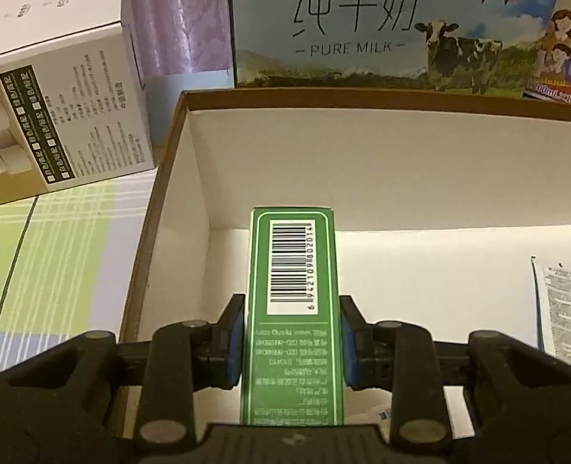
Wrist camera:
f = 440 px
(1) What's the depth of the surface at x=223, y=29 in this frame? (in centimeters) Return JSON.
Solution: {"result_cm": 121.0}
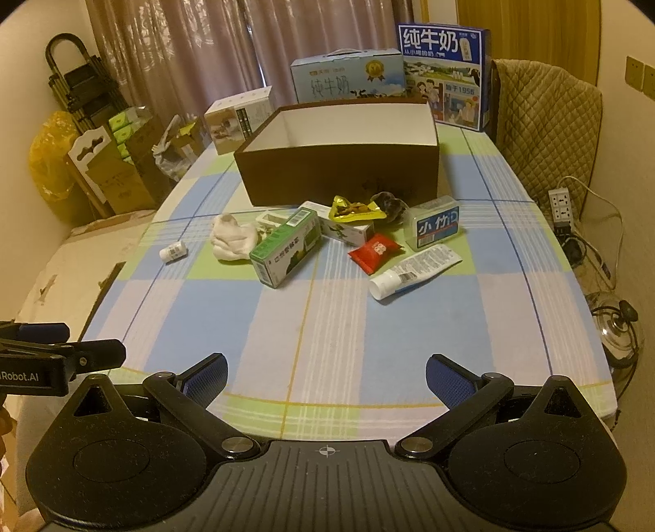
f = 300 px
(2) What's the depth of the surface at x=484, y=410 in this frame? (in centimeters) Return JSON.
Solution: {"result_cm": 6.7}
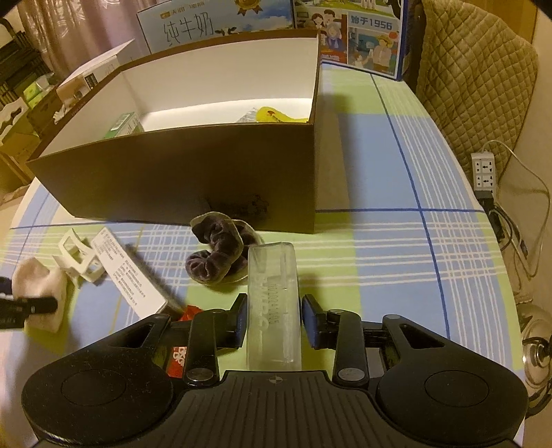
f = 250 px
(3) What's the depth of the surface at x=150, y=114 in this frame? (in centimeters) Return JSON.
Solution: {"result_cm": 40.2}
